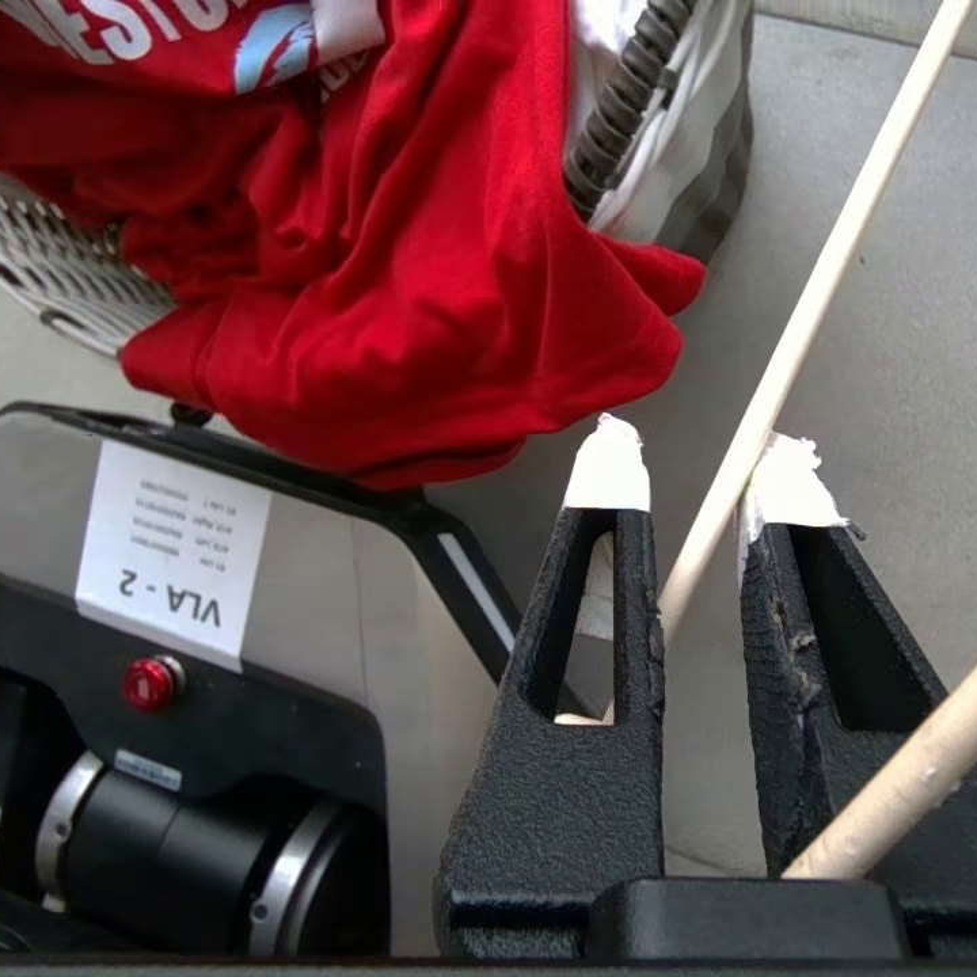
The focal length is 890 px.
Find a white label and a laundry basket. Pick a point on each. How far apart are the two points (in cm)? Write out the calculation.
White label: pixel (175, 517), depth ≈ 44.1 cm
Laundry basket: pixel (98, 303), depth ≈ 37.3 cm
Gap in the image plane ≈ 9.3 cm
Depth gap = 44.1 - 37.3 = 6.8 cm
Distance = √(gap in the image plane² + depth gap²) = √(9.3² + 6.8²) = 11.5 cm
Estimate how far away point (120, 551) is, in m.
0.451
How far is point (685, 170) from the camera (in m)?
0.354
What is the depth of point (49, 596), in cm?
46.6
